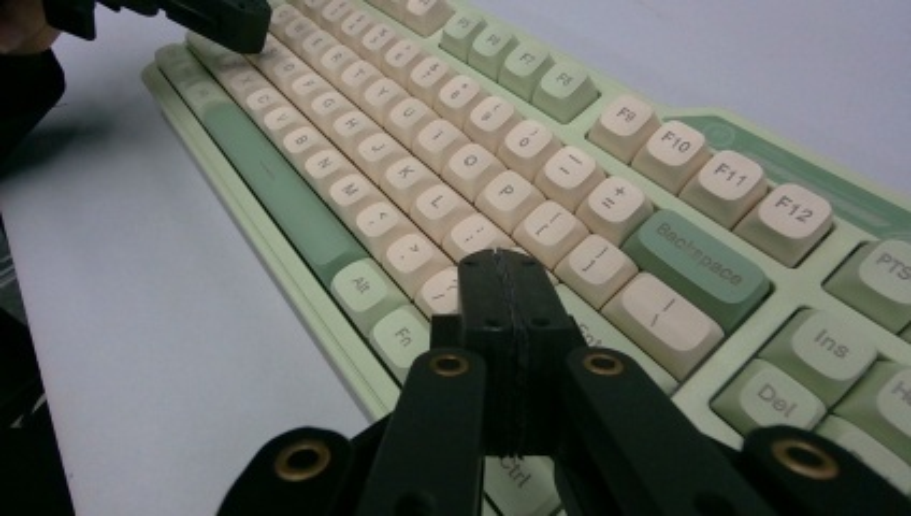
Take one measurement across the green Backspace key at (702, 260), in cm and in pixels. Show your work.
Real size ≈ 1.7 cm
Edge pixels: (680, 289), (716, 242)
Size in the image = √((716 − 680)² + (289 − 242)²) = 59 px
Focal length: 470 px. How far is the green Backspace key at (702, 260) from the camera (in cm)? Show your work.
Depth = focal length × real size ÷ size in the image = 470 × 1.7 ÷ 59 = 13.5 cm
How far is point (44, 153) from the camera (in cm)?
26.0
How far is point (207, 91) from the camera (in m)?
0.219
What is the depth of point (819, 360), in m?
0.109
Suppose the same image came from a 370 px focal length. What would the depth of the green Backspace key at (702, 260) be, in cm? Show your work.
Depth = focal length × real size ÷ size in the image = 370 × 1.7 ÷ 59 = 10.7 cm
